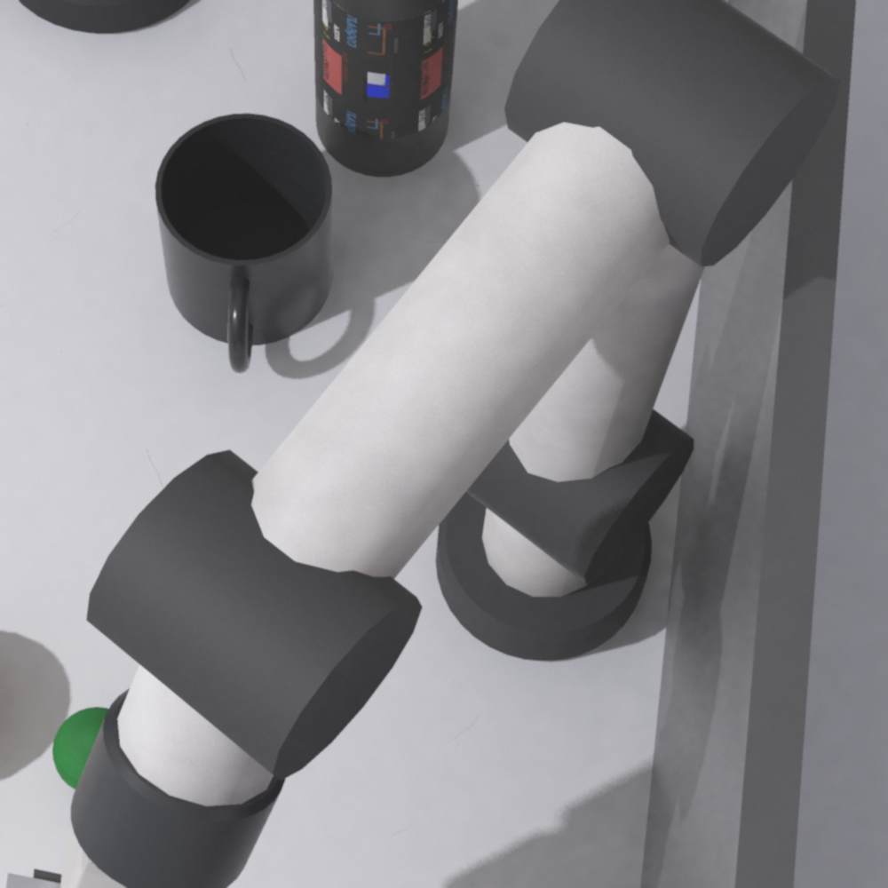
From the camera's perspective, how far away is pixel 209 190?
1262 mm

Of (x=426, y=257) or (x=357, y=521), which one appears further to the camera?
(x=426, y=257)

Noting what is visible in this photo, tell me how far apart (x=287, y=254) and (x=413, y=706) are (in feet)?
0.78

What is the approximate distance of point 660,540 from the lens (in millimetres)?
1215

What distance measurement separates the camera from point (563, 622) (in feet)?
3.79

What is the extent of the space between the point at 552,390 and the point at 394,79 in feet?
0.97

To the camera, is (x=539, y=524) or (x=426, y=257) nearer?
(x=539, y=524)

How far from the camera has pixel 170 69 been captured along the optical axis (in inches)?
52.18

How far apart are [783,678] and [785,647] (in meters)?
0.01

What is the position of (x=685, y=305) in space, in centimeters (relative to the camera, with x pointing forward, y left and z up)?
(93.3, -9.8, 5.6)

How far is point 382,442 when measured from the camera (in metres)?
0.82

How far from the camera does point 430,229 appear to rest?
1.29 m

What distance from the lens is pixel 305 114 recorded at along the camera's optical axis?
131.6 cm

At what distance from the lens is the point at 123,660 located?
1.18 m

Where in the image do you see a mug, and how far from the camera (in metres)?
[246,215], 1.282 metres

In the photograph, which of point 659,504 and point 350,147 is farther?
point 350,147

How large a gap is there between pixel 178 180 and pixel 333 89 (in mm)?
97

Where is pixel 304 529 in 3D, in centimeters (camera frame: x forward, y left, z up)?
(81.8, 5.0, -3.0)
